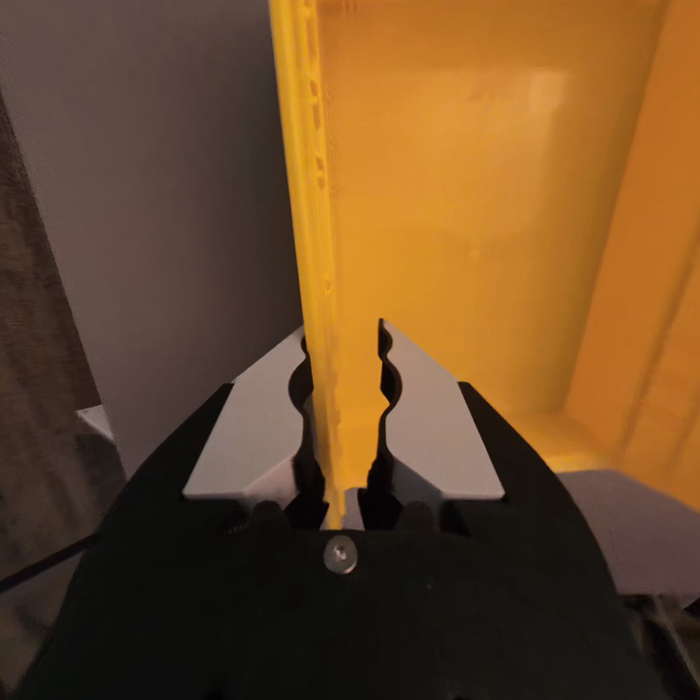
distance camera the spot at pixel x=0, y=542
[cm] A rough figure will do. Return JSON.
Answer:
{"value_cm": 127}
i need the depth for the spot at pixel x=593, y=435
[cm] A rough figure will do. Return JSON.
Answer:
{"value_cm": 21}
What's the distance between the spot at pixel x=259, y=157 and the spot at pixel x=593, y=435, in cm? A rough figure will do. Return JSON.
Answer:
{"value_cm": 29}
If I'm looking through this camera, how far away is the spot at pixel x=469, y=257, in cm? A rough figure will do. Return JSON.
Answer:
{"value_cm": 20}
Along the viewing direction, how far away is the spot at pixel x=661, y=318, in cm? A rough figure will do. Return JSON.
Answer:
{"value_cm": 17}
